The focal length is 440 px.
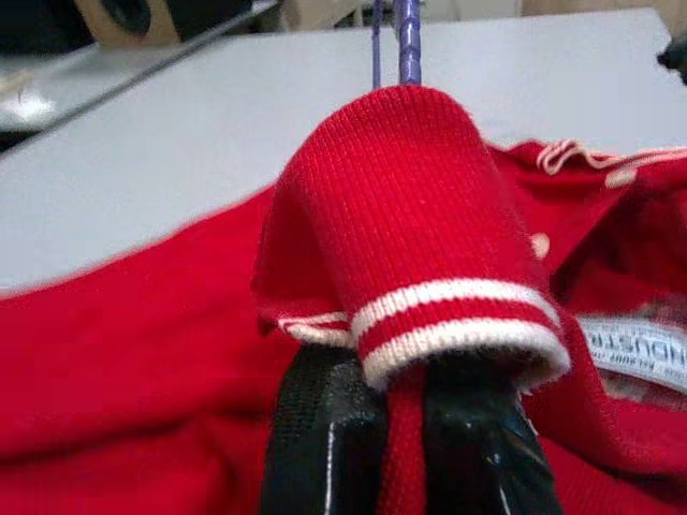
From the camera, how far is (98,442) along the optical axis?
176mm

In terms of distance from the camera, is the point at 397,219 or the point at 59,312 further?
the point at 59,312

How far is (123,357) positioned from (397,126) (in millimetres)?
200

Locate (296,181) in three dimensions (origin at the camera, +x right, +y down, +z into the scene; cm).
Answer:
(-0.8, -1.2, 6.6)

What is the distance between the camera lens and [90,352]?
0.709 ft

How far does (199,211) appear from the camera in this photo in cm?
34.2

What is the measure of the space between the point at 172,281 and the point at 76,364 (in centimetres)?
6.6

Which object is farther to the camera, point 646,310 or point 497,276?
point 646,310

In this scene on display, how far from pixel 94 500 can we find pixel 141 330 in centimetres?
8.5

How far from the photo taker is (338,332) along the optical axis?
64mm

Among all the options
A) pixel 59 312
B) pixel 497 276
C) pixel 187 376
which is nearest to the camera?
pixel 497 276

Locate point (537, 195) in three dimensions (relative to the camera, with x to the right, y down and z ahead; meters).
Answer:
(0.114, -0.040, 0.257)

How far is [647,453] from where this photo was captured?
0.368ft

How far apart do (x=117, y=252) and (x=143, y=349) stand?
0.137 metres

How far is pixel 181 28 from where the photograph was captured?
81.8 cm

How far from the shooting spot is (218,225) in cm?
29.7

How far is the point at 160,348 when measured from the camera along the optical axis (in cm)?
21.0

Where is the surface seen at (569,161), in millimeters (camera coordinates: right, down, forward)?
(139, -63, 267)

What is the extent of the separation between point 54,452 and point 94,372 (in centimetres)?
3.7

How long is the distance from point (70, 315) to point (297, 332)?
235 mm

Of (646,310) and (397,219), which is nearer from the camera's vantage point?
(397,219)

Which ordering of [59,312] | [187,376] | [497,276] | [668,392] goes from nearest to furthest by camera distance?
[497,276], [668,392], [187,376], [59,312]

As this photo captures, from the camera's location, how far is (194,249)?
11.00 inches
